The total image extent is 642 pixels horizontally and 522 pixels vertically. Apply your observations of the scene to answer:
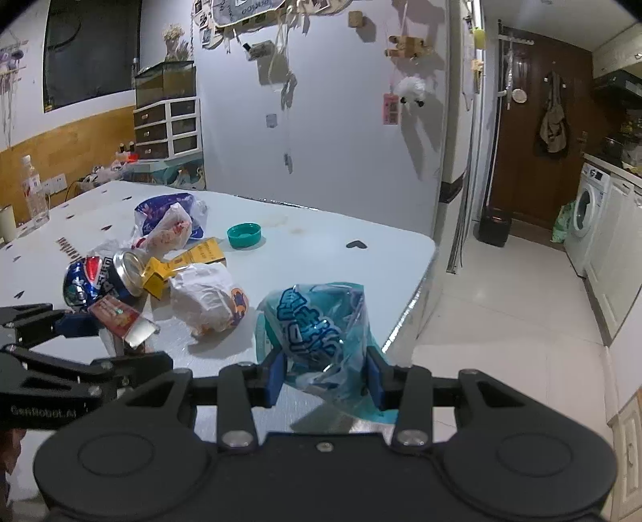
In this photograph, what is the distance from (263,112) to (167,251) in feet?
3.14

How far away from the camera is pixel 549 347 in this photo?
1173 mm

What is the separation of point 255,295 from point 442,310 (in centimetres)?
132.5

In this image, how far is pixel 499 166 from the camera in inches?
92.27

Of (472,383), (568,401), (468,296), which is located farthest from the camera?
(468,296)

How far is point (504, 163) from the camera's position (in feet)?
7.55

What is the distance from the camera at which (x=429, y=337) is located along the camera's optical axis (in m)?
1.29

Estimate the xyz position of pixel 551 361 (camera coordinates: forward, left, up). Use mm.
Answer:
(1099, -1069, -392)

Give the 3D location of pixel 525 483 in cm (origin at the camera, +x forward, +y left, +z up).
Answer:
(3.6, -3.6, -3.7)

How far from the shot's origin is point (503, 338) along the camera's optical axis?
1258 millimetres

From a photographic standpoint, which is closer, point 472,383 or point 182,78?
point 472,383

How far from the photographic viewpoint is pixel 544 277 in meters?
1.72

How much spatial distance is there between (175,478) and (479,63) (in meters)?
1.45

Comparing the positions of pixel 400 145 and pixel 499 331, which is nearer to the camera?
pixel 400 145

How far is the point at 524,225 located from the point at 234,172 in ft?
8.78

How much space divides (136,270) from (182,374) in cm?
27.4

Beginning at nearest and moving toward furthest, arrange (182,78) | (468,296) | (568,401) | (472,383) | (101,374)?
(472,383) → (101,374) → (568,401) → (182,78) → (468,296)

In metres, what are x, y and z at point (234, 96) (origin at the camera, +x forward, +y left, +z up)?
(1.075, 0.408, 0.792)

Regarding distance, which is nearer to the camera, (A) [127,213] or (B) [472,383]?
(B) [472,383]

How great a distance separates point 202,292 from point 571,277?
245.6 centimetres

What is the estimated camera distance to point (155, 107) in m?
1.05

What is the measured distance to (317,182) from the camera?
1097 mm

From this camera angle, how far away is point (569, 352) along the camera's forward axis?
112.2cm
